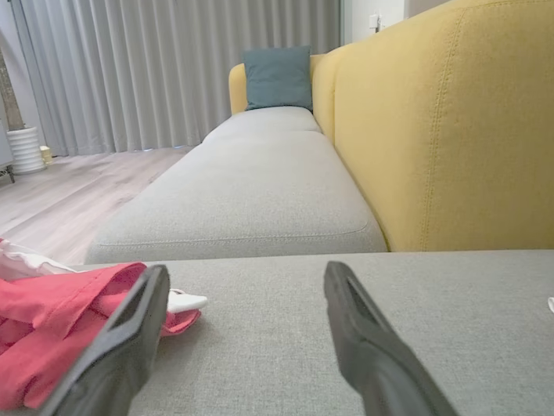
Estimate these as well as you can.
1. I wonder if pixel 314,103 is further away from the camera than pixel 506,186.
Yes.
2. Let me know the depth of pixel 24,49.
3.570 meters.
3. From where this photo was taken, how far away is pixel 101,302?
0.263 meters.
